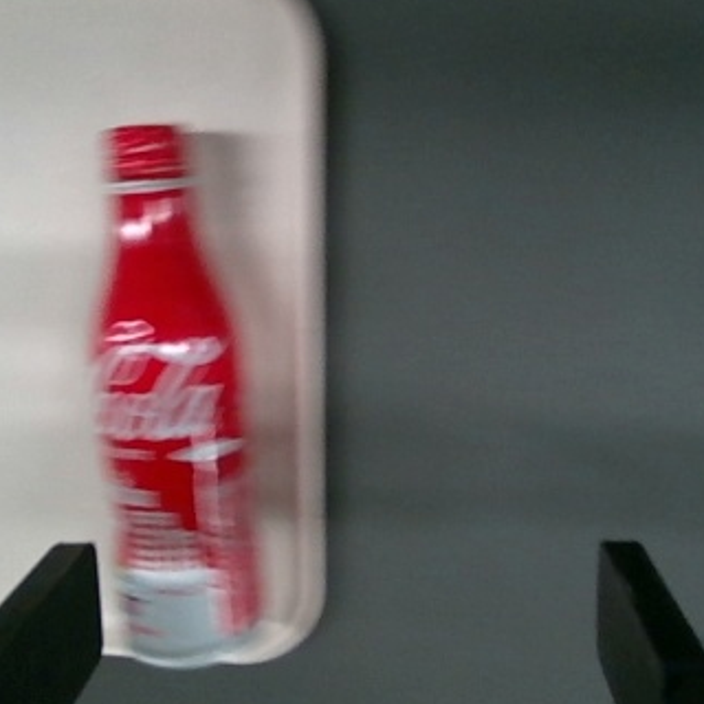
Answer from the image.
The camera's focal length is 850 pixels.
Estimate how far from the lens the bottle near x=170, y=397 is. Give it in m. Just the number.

0.284

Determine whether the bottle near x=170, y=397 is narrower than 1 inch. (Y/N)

N

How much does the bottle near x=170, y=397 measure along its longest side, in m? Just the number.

0.185

